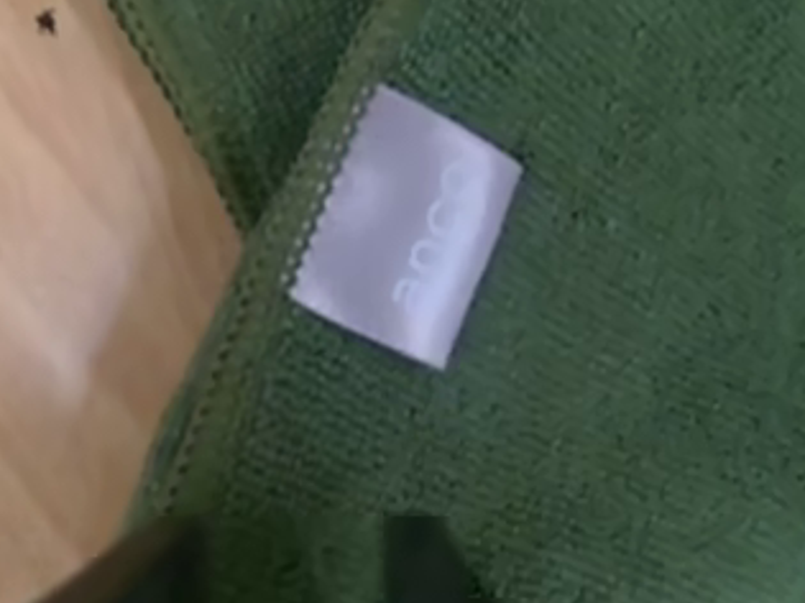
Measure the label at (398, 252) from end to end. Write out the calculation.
Physical size ≈ 3.2 cm
Opposite edges: (362, 336), (454, 123)
Size in pixels = √((454 - 362)² + (336 - 123)²) = 232 px
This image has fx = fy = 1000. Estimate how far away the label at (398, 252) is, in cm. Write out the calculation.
Distance = focal length × physical size / size in pixels = 1000 × 3.2 / 232 = 13.8 cm
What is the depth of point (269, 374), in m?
0.129
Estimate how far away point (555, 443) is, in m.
0.155
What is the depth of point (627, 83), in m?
0.155
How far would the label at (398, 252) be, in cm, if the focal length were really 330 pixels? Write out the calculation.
Distance = focal length × physical size / size in pixels = 330 × 3.2 / 232 = 4.6 cm
